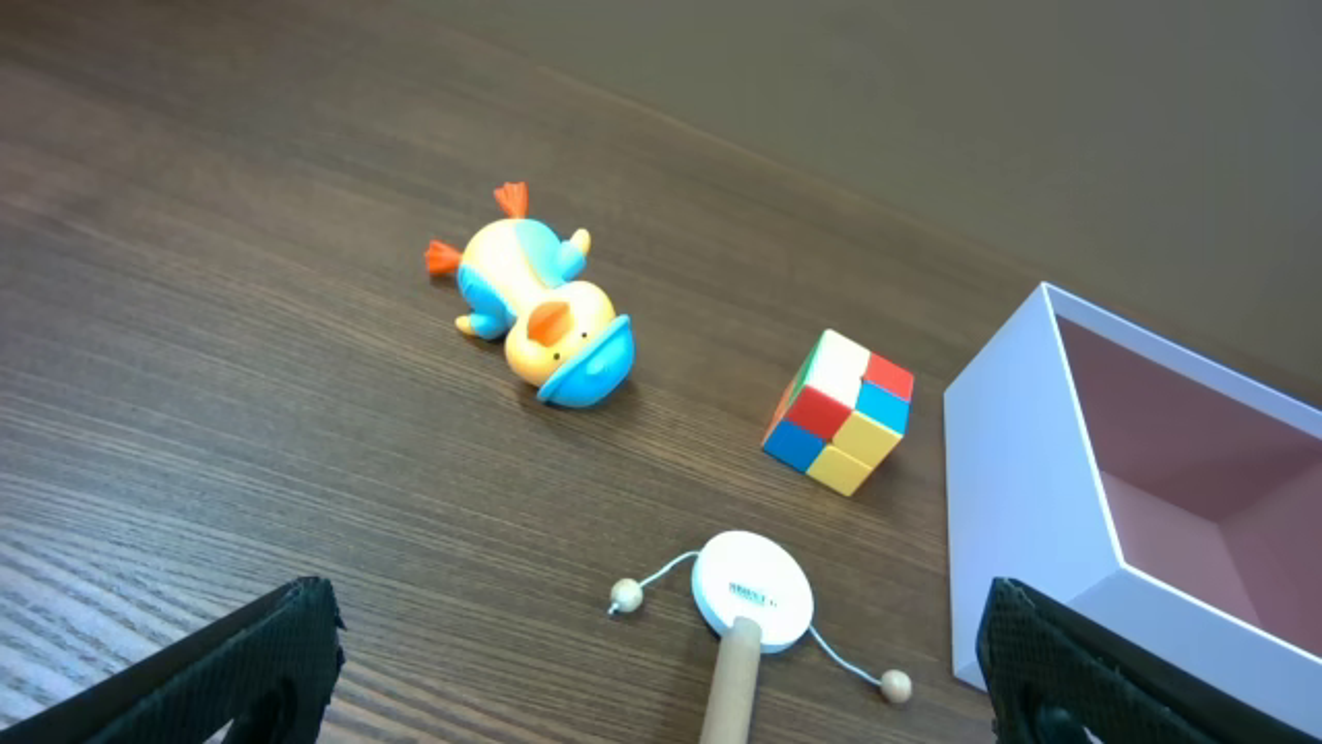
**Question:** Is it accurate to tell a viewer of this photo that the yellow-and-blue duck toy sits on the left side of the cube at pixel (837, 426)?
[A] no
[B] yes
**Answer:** [B]

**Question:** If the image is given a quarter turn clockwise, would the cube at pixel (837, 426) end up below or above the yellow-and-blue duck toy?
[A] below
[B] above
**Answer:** [A]

